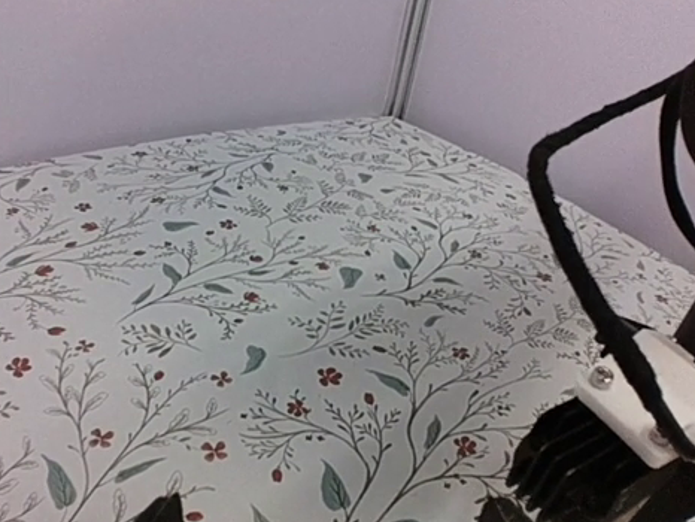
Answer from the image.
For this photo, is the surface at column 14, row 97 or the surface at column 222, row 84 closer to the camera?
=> the surface at column 14, row 97
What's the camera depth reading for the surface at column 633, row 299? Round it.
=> about 49 cm
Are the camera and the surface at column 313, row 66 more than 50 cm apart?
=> yes
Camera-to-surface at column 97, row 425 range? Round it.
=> about 25 cm
